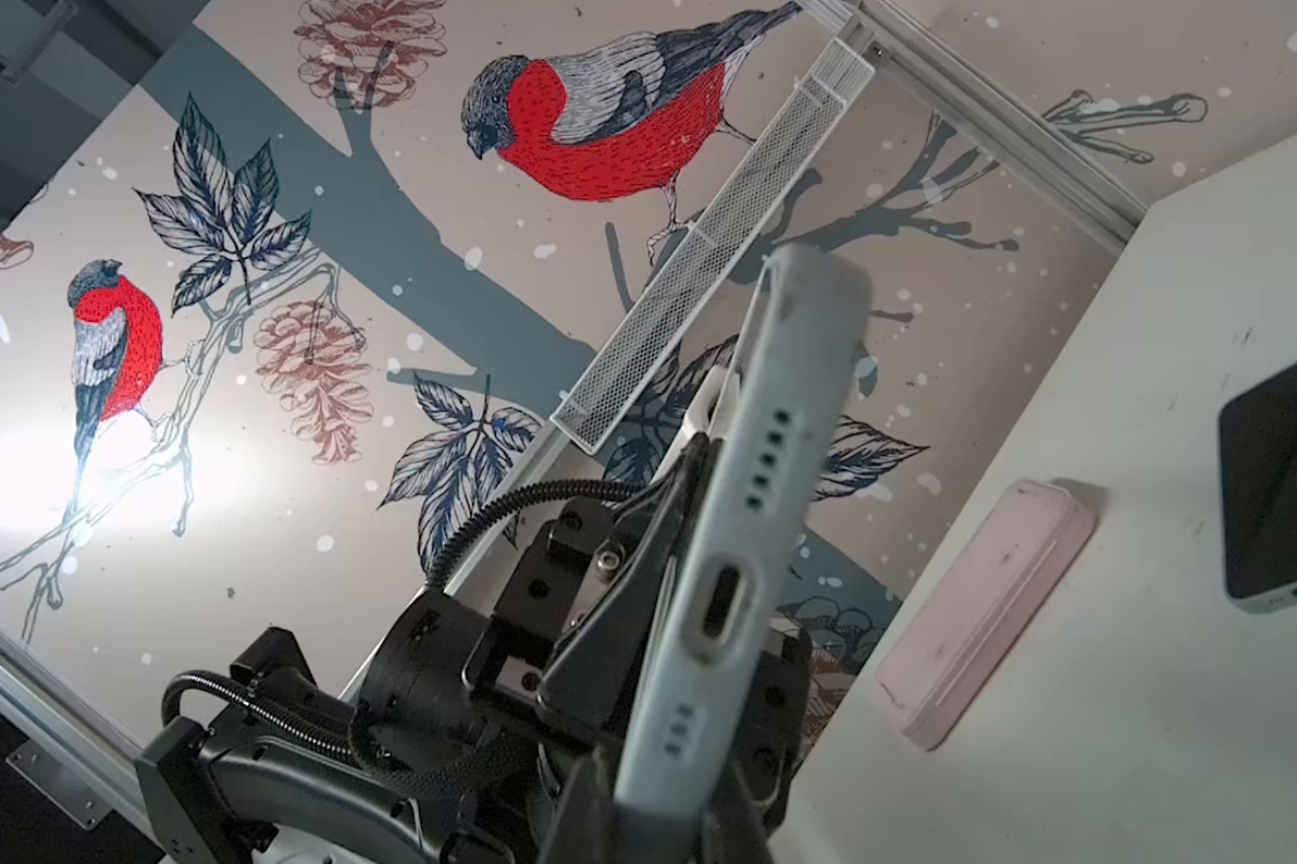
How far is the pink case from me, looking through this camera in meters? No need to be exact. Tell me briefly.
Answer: About 0.53 m from the camera.
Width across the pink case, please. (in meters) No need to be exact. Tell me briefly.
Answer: roughly 0.07 m
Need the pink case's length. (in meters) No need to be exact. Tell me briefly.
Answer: I'd say 0.20 m.
